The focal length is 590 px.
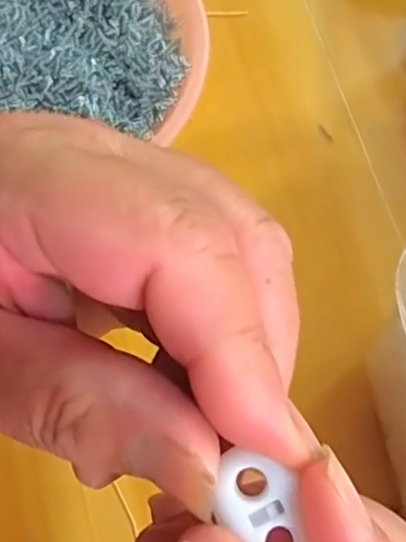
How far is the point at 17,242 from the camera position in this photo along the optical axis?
0.327 feet

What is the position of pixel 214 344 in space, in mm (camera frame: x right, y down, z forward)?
(2, 11, 93)

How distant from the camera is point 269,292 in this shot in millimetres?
106

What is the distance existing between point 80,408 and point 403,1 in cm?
37.4

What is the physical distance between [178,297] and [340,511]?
4.1 centimetres

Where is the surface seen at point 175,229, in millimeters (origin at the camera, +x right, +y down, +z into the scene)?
(-4, -6, 93)

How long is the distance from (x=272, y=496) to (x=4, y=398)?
5.0cm

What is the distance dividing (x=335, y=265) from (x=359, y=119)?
9.2 cm

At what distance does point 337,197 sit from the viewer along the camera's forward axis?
0.346 m

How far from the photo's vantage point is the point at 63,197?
0.093 metres

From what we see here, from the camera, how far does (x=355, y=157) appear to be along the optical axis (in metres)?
0.348

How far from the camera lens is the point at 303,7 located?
379 mm

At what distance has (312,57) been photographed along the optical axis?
36.8 cm

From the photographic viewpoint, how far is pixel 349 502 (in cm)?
9.2

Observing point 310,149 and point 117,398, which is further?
point 310,149

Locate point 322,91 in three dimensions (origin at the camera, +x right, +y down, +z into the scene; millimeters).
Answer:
(72, -109, 361)

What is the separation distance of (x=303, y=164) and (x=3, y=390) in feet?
0.907

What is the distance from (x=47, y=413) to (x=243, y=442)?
3.5 centimetres

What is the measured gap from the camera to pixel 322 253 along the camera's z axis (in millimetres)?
349
